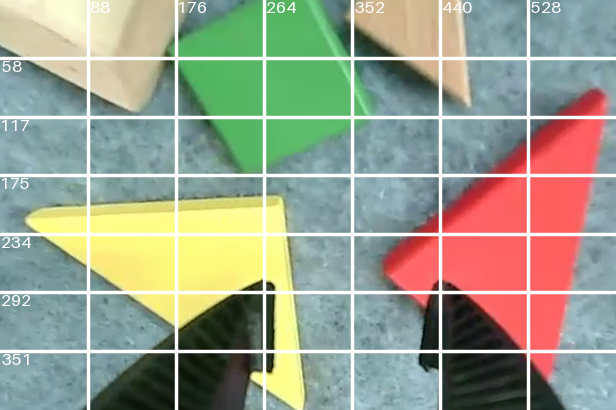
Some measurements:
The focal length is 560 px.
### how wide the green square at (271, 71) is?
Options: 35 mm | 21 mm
35 mm

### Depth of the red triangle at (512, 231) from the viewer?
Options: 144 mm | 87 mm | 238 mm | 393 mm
144 mm

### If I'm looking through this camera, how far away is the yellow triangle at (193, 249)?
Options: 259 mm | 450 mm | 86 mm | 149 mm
149 mm

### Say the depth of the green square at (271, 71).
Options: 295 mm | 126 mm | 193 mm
126 mm

